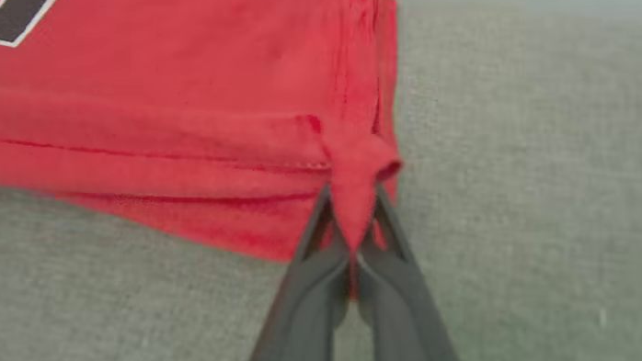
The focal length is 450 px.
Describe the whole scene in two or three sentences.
A gripper with two dark grey fingers reaches up from the bottom of the view and pinches the corner of a red piece of fabric. The fabric has visible seams and a dark patch with a pale border at the upper left. It lies on a grey-green, woven-looking surface.
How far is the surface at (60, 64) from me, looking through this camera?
18.3 centimeters.
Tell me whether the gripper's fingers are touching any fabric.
Yes, they are.
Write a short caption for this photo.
Gripper pinching the corner of red fabric
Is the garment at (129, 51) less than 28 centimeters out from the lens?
Yes.
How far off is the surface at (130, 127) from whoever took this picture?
15.8 centimeters.
